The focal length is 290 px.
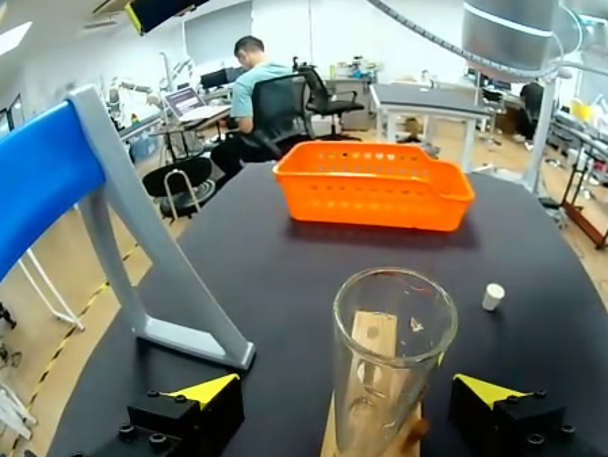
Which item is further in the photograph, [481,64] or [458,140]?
[458,140]

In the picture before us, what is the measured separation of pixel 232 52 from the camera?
15.727 ft

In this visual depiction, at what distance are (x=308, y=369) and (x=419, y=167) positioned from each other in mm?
396

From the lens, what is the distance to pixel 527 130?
3.437 metres

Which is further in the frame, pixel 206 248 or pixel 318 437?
pixel 206 248

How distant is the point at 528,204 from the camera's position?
1.517ft

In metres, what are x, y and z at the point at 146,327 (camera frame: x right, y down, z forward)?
(-0.191, 0.107, 0.291)

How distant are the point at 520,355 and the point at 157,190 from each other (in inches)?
50.78

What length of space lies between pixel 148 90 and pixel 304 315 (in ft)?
8.889

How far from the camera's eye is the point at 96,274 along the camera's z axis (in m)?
1.783

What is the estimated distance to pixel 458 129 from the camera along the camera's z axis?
12.632ft

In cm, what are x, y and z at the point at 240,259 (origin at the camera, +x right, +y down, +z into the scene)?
(-9.0, 4.2, 39.8)

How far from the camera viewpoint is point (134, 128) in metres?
2.608

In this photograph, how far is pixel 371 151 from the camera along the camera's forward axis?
494 mm

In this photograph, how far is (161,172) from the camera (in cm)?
109.2

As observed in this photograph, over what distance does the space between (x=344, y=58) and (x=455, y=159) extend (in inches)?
113.13

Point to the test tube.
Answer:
[392,357]

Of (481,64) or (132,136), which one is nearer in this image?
(481,64)
